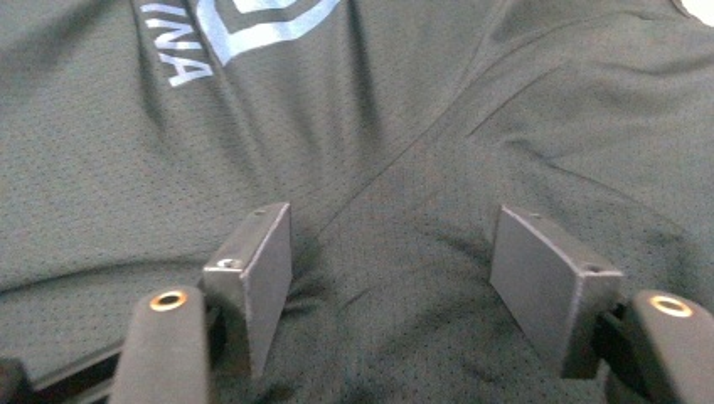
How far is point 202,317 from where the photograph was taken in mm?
60

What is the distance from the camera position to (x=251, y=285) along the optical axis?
0.070 m

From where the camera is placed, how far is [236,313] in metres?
0.069

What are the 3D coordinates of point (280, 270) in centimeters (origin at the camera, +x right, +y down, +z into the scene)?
(-1.8, 1.6, 8.8)

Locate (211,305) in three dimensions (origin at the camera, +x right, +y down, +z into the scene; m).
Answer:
(-0.027, 0.020, 0.069)

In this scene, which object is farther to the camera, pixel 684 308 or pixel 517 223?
pixel 517 223

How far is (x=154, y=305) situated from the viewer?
0.062 m

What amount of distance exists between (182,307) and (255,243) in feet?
0.066

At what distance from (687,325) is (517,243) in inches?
1.39

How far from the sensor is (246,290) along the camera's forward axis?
0.069m

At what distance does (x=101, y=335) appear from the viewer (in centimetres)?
12.3

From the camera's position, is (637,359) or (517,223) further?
(517,223)

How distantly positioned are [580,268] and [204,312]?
0.068 metres

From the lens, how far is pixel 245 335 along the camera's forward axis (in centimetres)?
7.0

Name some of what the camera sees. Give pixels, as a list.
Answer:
- logo [245, 22]

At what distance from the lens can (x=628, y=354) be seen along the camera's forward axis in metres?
0.060

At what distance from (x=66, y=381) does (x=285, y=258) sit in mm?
47
